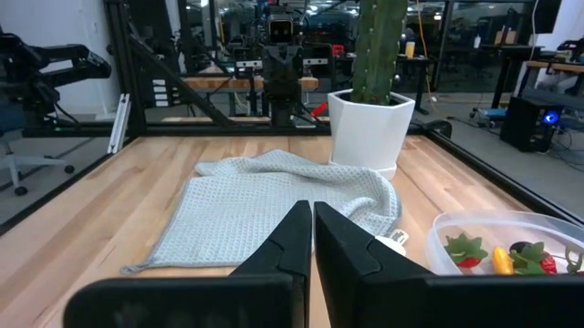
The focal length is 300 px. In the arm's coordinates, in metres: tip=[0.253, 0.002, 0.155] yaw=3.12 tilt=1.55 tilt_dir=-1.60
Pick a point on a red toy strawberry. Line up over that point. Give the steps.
Red toy strawberry: at (465, 251)
Spot straight below the gripper: below the picture
Gap right in the picture ≈ 0.179 m
Gap up in the picture ≈ 0.161 m
Picture right, in the arm's axes = (cos(yaw), sin(yaw)) = (cos(3.12), sin(3.12)) = (-1.000, 0.022)
Picture up, in the arm's axes = (-sin(yaw), cos(yaw)) = (-0.022, -1.000)
Move = gap right * picture right + gap up * picture up = 0.179 * (-1.000, 0.022) + 0.161 * (-0.022, -1.000) = (-0.183, -0.157) m
Target = tip + move = (0.253, 0.002) + (-0.183, -0.157) = (0.070, -0.155) m
Length of the move = sqrt((-0.183)^2 + (-0.157)^2) = 0.241 m
Lined up to begin with (within 0.02 m)? 0.241 >= 0.02, so no
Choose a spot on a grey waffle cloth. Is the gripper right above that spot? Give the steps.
Grey waffle cloth: at (238, 200)
Spot straight below the gripper: below the picture
Gap right in the picture ≈ -0.086 m
Gap up in the picture ≈ 0.295 m
Picture right, in the arm's axes = (cos(yaw), sin(yaw)) = (cos(3.12), sin(3.12)) = (-1.000, 0.022)
Picture up, in the arm's axes = (-sin(yaw), cos(yaw)) = (-0.022, -1.000)
Move = gap right * picture right + gap up * picture up = -0.086 * (-1.000, 0.022) + 0.295 * (-0.022, -1.000) = (0.080, -0.297) m
Target = tip + move = (0.253, 0.002) + (0.080, -0.297) = (0.333, -0.295) m
Length of the move = sqrt(0.080^2 + (-0.297)^2) = 0.308 m
Lined up (within 0.02 m)? 0.308 >= 0.02, so no
